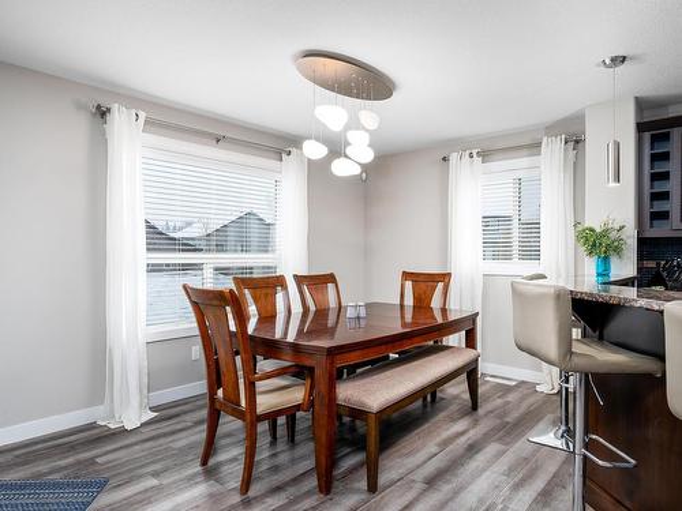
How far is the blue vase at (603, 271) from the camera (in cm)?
327.3
